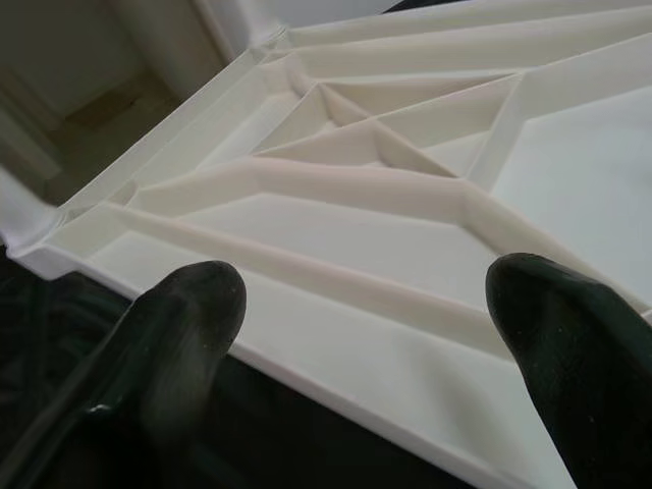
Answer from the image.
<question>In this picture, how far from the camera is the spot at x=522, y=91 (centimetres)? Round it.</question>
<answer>about 23 cm</answer>
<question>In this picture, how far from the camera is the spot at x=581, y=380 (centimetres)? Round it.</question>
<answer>about 7 cm</answer>
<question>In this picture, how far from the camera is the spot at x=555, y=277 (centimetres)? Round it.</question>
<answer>about 8 cm</answer>
